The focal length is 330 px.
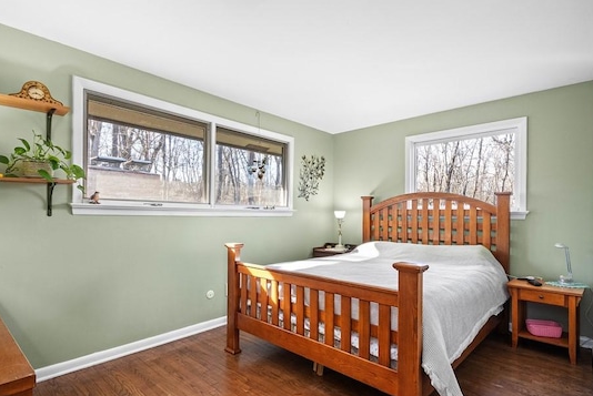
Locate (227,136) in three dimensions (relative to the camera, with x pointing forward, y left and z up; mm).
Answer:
(3579, 754, 660)

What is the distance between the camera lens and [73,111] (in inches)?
96.2

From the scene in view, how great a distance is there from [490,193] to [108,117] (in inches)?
150

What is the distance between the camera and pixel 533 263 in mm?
3147

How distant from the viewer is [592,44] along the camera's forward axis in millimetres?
2363

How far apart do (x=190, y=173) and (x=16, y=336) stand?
180 cm

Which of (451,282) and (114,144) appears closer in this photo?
(451,282)

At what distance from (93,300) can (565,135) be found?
4.33 metres

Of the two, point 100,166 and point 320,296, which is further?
point 100,166

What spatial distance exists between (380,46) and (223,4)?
1.12m

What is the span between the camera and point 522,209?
3.23 m

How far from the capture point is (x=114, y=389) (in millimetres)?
2124

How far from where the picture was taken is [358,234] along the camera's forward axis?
4539 millimetres

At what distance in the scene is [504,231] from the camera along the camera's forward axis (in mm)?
3202

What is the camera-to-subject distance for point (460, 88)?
3163 millimetres

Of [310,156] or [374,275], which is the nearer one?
[374,275]

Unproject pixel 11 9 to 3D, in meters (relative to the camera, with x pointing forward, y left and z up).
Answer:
(2.06, 1.75, 1.16)

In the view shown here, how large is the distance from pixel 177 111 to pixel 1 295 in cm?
192

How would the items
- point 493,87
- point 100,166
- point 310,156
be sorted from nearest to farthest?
point 100,166
point 493,87
point 310,156

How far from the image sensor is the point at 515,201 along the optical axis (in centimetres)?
334

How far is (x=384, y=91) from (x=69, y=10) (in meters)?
2.58

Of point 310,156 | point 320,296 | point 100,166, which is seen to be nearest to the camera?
point 320,296

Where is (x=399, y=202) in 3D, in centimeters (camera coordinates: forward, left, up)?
(402, -127, -6)
